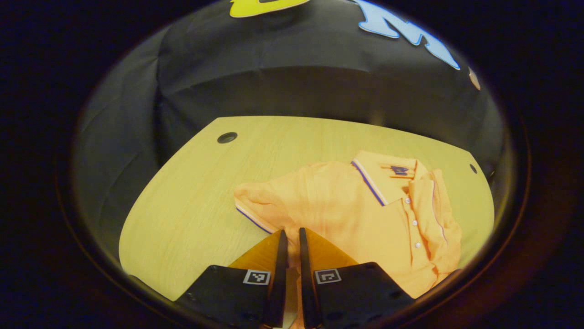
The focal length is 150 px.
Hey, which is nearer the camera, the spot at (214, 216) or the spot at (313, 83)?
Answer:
The spot at (214, 216)
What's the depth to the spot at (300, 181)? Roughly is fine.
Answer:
21 cm
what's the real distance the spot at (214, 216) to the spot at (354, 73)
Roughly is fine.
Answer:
49 cm
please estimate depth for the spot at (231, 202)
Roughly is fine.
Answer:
21 cm
